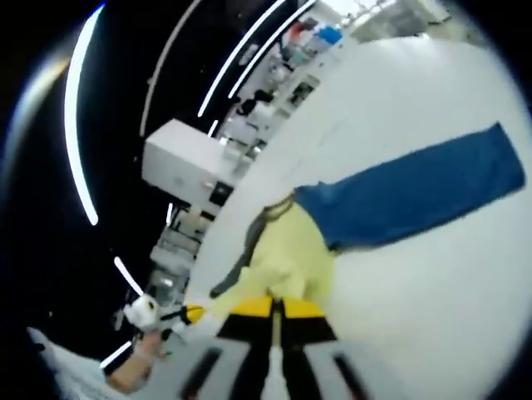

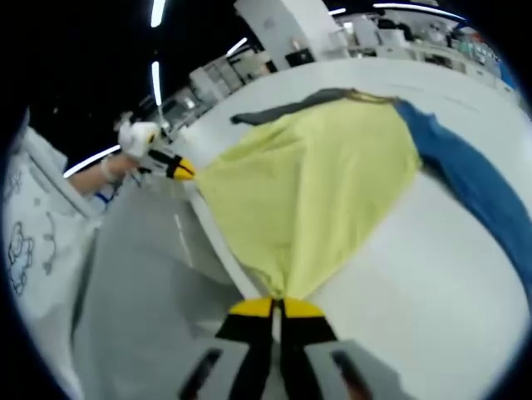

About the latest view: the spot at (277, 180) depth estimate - 0.8 ft
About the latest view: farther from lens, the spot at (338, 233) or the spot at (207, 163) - the spot at (207, 163)
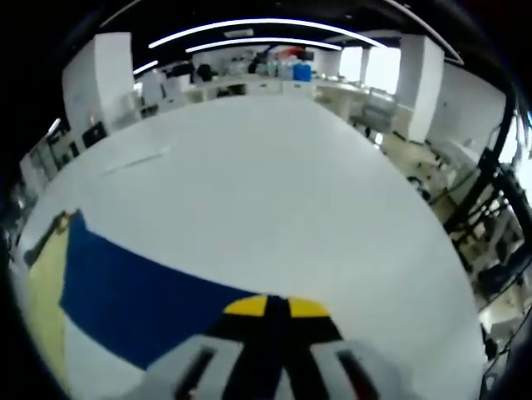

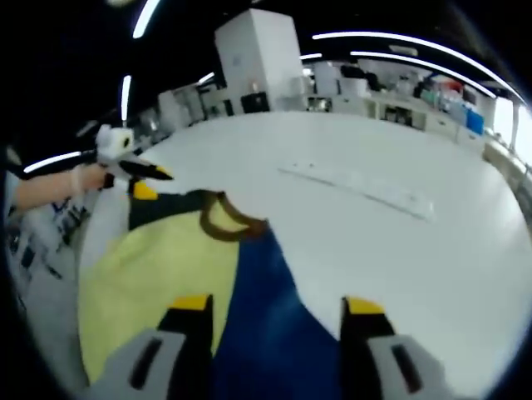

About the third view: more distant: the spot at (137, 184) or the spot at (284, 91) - the spot at (284, 91)
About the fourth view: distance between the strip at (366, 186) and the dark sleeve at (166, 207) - 1.3 ft
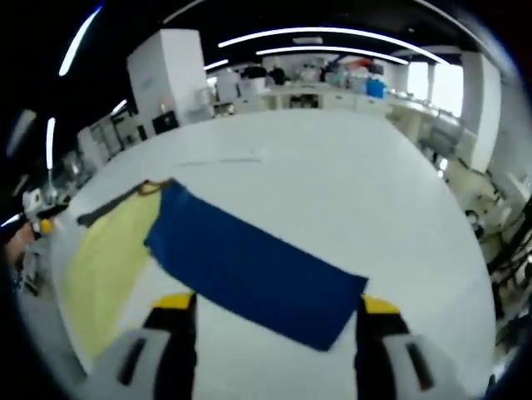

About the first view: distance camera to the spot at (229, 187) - 9.1 ft
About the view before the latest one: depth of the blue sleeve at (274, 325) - 0.4 ft
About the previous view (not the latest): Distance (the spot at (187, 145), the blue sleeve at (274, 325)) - 2.9 ft
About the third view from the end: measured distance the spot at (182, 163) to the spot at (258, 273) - 0.8 ft
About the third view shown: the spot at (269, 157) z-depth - 0.9 ft
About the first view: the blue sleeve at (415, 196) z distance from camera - 0.5 ft
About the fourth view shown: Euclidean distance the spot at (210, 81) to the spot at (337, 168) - 19.0 ft
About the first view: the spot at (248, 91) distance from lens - 16.5 ft
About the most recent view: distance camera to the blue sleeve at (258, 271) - 0.6 ft
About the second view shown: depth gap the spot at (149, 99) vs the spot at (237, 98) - 8.1 ft
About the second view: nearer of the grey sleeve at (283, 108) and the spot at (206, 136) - the grey sleeve at (283, 108)
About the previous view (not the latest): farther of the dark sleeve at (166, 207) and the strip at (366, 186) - the dark sleeve
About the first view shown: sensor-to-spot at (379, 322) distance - 0.4 ft
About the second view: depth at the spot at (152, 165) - 1.0 ft
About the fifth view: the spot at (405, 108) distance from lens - 5.2 ft
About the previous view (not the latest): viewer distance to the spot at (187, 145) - 2.5 ft
